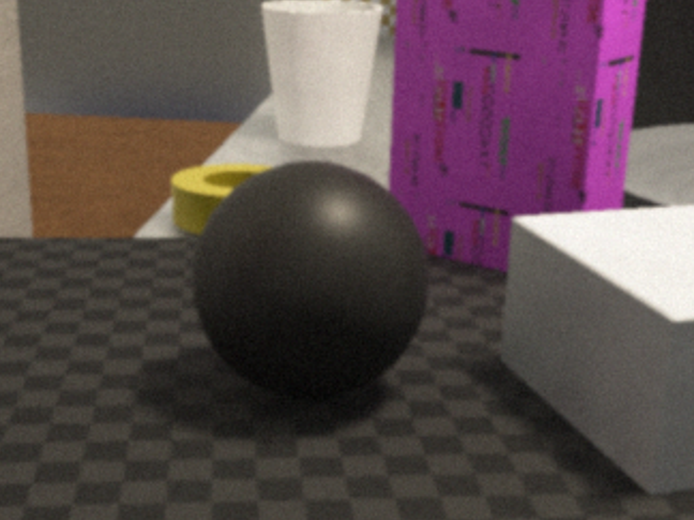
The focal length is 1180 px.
Tell which is farther away: the spot at pixel column 581, row 165 or the ball at column 309, row 279.
The spot at pixel column 581, row 165
How far into the scene is the cup at column 320, row 67, counting from the camera? A rough figure will do.
Approximately 69 cm
How far does the box at column 517, row 22 lie from the point of view of this shot? A rough figure will do.
Approximately 46 cm
Work out how far the spot at pixel column 264, row 392 is from the camera's viewpoint. A rough figure will do.
Approximately 37 cm
Of the two, the spot at pixel column 665, row 197 and the spot at pixel column 382, row 315, which is closest to the camera?
The spot at pixel column 382, row 315
What's the distance from my viewpoint to the spot at pixel column 371, row 277? A rough figure will do.
Approximately 33 cm
